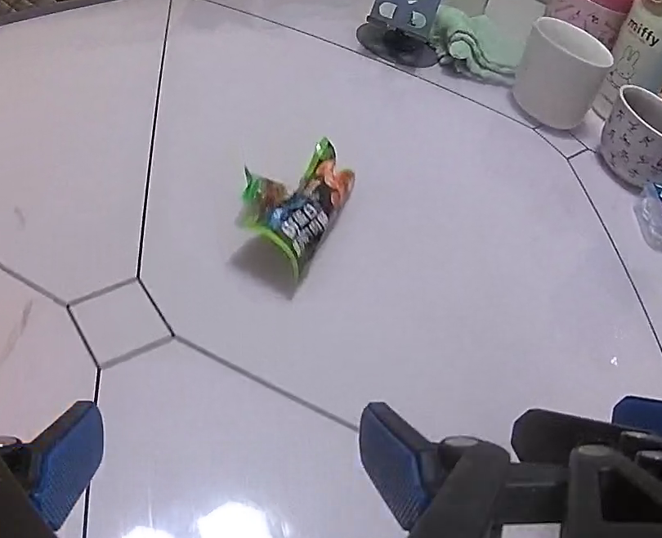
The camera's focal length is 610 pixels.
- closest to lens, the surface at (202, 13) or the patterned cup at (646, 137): The patterned cup at (646, 137)
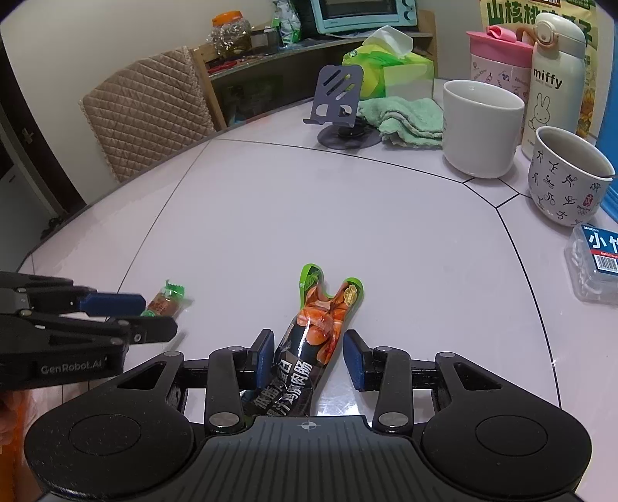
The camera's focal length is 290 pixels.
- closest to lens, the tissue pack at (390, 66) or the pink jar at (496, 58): The pink jar
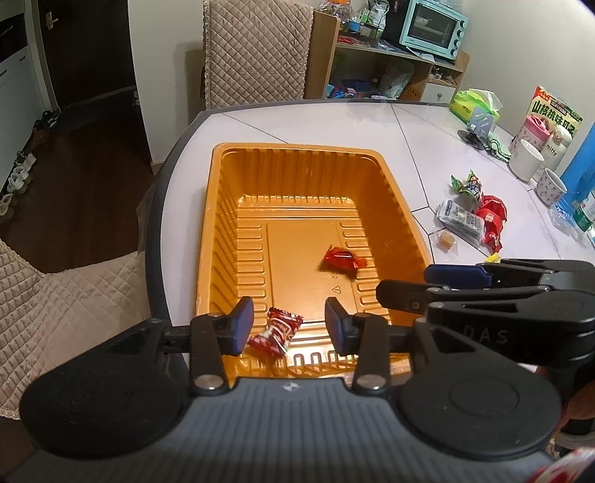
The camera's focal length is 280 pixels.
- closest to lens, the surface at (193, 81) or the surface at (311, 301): The surface at (311, 301)
